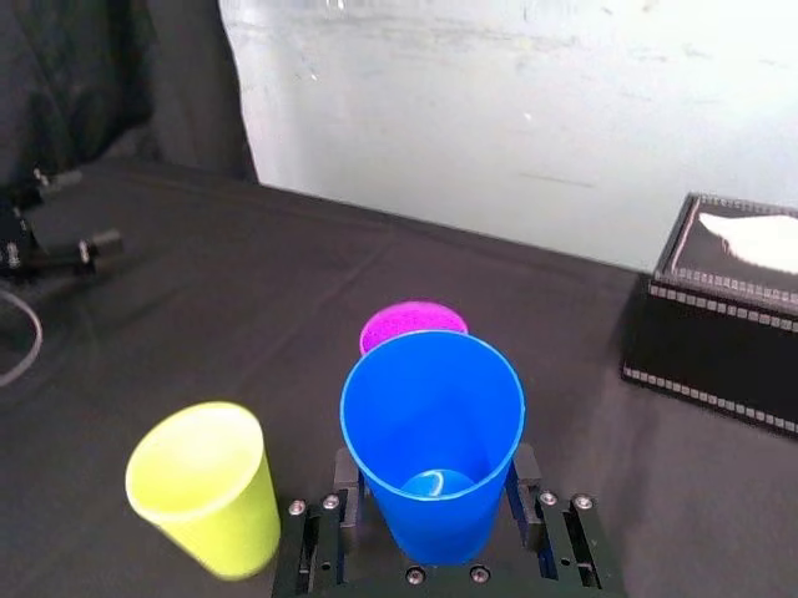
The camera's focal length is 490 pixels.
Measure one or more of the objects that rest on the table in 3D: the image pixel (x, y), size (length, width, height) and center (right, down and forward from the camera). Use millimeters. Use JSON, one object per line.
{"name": "yellow cup", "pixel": [201, 476], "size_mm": [63, 61, 85], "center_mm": [-93, 108, 256]}

